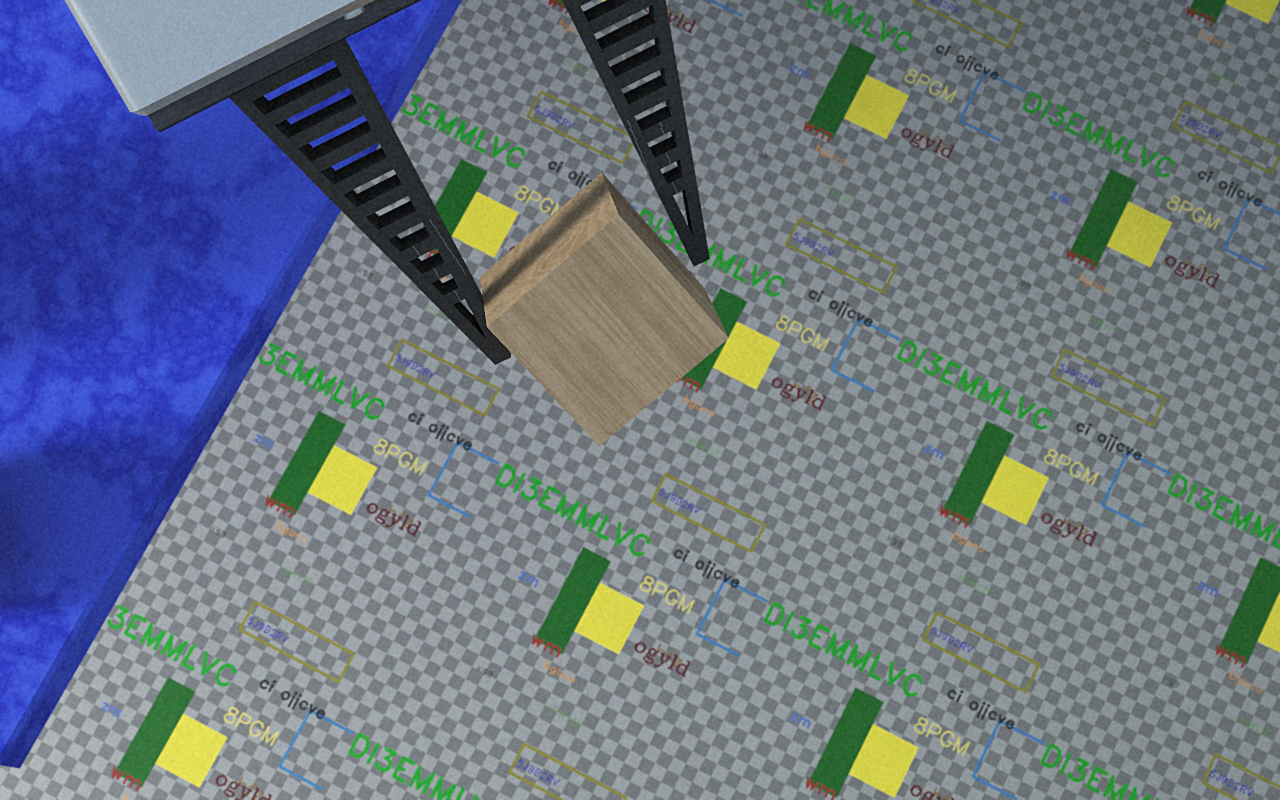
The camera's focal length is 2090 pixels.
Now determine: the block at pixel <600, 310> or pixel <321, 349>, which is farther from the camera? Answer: pixel <321, 349>
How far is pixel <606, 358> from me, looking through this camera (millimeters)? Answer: 469 millimeters
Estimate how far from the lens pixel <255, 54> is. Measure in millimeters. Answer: 437 millimeters
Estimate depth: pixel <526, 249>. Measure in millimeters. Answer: 489 millimeters
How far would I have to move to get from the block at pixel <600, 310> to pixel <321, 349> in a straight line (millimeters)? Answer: 1077 millimeters
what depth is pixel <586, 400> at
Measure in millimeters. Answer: 472 millimeters
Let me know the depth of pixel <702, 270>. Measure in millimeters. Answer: 1533 millimeters
